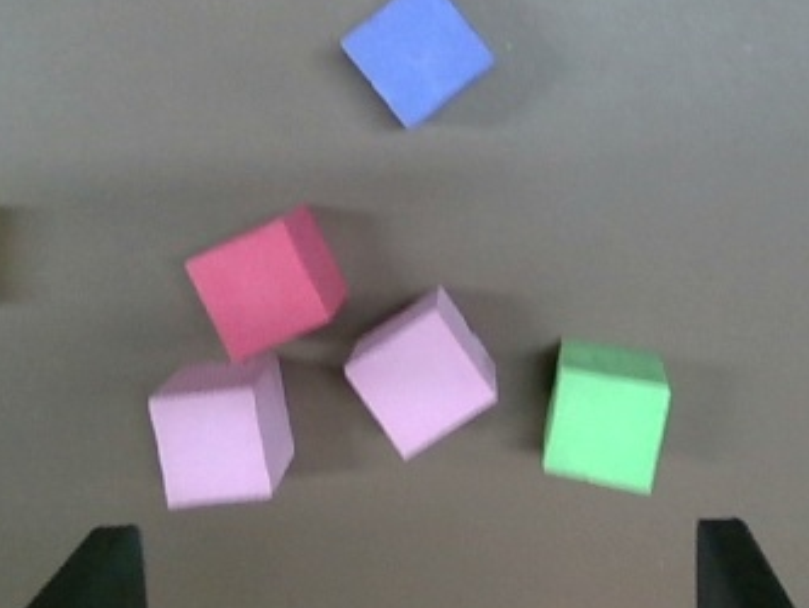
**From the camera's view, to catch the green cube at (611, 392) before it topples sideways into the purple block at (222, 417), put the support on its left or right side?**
Left.

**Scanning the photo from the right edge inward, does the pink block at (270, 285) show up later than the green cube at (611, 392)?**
Yes.

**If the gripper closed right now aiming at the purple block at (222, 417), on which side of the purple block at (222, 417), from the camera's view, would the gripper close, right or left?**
Right.

